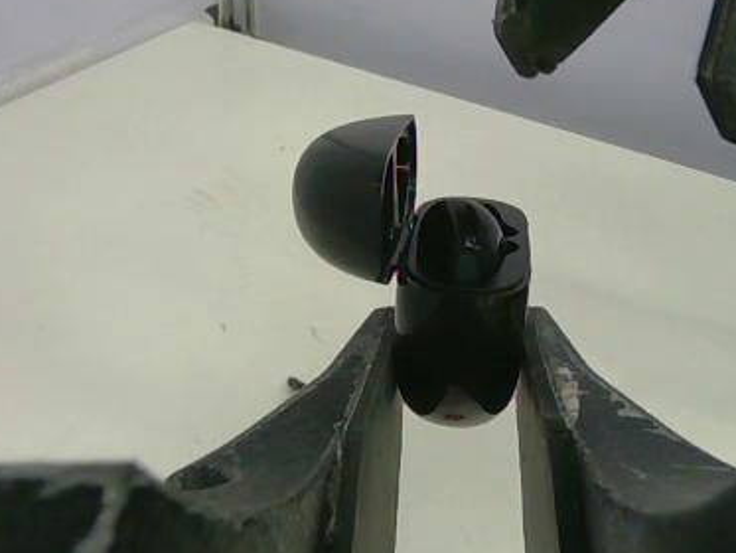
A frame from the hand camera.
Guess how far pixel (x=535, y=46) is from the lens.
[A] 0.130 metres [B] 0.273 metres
A
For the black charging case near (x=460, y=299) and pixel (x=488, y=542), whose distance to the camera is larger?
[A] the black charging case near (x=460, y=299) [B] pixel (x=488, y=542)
B
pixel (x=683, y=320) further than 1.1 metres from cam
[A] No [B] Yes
A
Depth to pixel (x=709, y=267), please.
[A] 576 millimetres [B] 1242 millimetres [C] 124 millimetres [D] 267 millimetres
A
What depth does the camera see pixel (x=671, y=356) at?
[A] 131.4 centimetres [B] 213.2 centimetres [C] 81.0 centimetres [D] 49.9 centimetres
D
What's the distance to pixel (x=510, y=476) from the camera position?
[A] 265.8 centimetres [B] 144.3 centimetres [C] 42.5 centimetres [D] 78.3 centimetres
C
